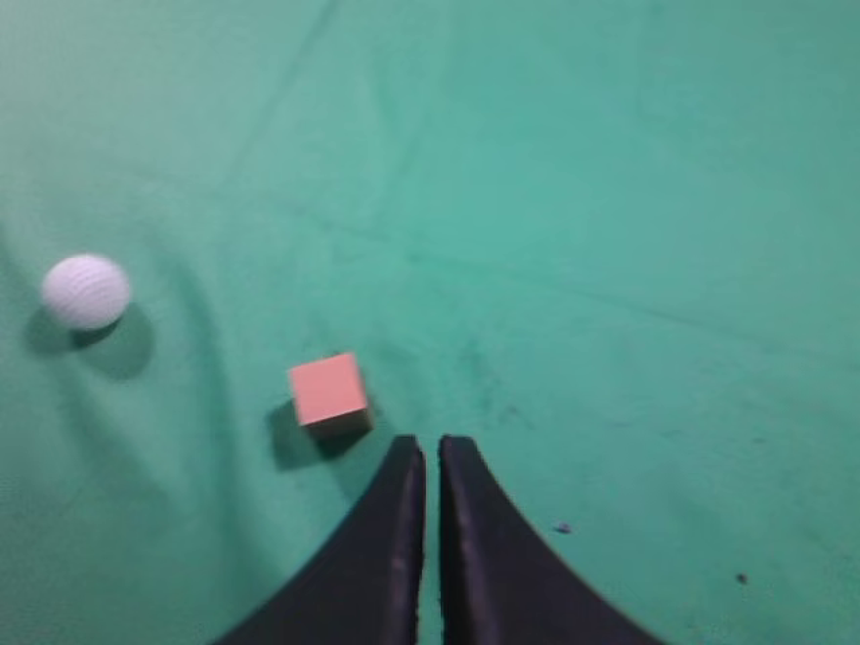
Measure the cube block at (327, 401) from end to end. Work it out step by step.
Actual size ≈ 3.3 cm
Endpoints: (296, 410), (366, 392)
Apparent size = √((366 - 296)² + (410 - 392)²) = 72 px
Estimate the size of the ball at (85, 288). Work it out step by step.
Actual size ≈ 4.0 cm
Endpoints: (85, 254), (85, 331)
Apparent size = 331 - 254 = 77 px
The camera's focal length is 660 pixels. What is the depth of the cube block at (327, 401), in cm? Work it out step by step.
Distance from the camera = focal length × actual size / apparent size = 660 × 3.3 / 72 = 30.2 cm
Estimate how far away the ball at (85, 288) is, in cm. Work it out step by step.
Distance from the camera = focal length × actual size / apparent size = 660 × 4.0 / 77 = 34.3 cm
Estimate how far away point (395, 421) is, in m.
0.334
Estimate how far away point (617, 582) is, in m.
0.292
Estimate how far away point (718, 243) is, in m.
0.382
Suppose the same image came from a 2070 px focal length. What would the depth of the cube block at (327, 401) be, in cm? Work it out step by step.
Distance from the camera = focal length × actual size / apparent size = 2070 × 3.3 / 72 = 94.9 cm
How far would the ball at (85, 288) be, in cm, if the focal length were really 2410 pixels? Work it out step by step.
Distance from the camera = focal length × actual size / apparent size = 2410 × 4.0 / 77 = 125.2 cm
